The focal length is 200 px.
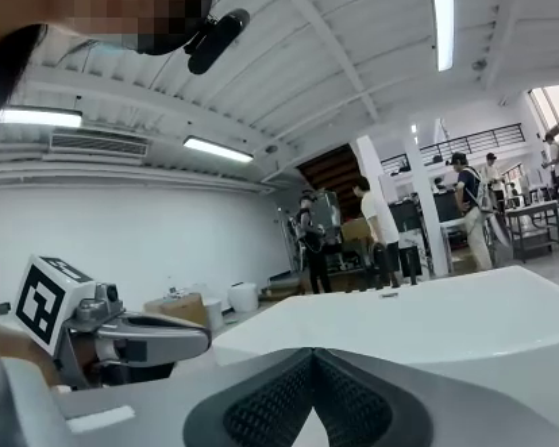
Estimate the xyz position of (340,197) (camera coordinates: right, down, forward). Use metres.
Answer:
(1.370, -0.596, 4.480)

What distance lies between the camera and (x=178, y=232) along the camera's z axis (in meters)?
3.454

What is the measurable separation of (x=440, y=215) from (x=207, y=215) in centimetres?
407.9

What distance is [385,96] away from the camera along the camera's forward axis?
2594mm

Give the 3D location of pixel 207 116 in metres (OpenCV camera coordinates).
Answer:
(-0.911, -1.314, 2.411)

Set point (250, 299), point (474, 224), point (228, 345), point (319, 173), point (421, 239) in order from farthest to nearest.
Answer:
1. point (319, 173)
2. point (250, 299)
3. point (421, 239)
4. point (474, 224)
5. point (228, 345)

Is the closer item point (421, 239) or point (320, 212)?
point (421, 239)

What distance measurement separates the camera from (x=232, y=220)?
4.375m

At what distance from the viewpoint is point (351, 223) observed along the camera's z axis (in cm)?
335.8

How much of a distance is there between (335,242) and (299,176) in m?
1.976

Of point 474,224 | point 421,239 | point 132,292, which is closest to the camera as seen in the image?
point 474,224

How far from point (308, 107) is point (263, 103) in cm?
65.0

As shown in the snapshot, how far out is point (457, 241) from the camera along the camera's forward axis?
2.447 metres

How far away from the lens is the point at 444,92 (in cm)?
225.4

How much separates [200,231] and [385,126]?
12.075 ft

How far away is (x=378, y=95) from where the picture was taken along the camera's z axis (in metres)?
2.554

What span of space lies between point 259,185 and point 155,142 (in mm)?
2367

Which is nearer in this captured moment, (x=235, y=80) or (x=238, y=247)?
(x=235, y=80)

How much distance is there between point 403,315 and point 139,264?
3.410 meters

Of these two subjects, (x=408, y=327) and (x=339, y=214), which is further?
(x=339, y=214)

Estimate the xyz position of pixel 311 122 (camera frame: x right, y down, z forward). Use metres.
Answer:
(0.466, -1.630, 3.118)

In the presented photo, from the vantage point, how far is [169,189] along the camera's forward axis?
3.510 meters

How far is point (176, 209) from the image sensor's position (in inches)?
138.39
